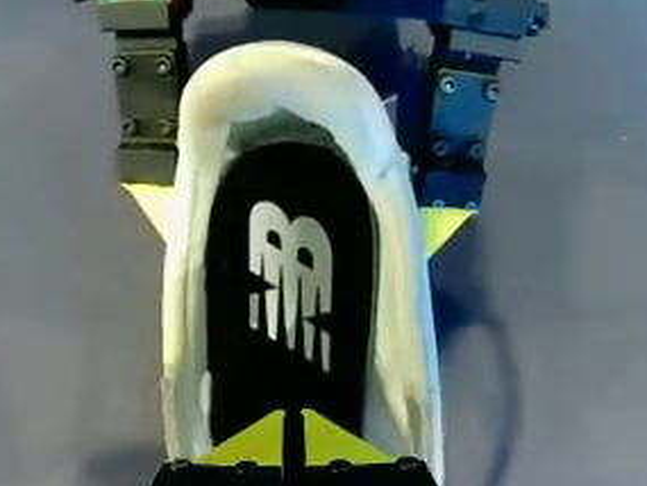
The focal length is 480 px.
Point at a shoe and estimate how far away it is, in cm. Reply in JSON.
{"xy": [296, 280], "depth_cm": 16.8}
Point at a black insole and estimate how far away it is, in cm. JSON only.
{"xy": [291, 223], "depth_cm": 16.7}
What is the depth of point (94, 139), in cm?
21.3
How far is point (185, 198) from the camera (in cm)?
12.3
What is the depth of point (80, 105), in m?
0.214
